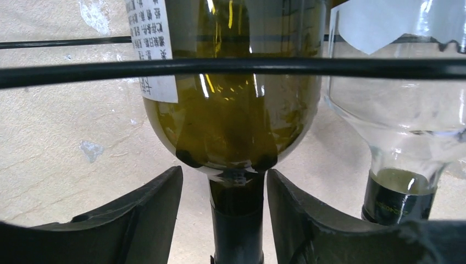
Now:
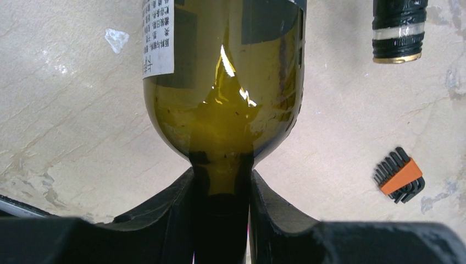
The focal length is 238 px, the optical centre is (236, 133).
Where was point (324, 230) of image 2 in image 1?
on the gripper
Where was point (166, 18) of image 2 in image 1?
moved
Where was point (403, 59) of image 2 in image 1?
out of view
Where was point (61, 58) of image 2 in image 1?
[35, 159]
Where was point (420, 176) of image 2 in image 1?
out of view
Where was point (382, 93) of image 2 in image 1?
hidden
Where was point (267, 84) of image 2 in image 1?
moved
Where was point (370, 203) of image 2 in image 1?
out of view
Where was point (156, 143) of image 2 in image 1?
hidden
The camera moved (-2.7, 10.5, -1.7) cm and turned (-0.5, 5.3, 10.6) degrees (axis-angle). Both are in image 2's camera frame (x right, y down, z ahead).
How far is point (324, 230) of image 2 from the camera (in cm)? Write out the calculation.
In image 1: it moves with the camera, so can't triangulate
Depth ≈ 3.5 cm
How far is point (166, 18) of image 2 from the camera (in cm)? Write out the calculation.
In image 1: it moved, so can't triangulate
Depth ≈ 8.8 cm
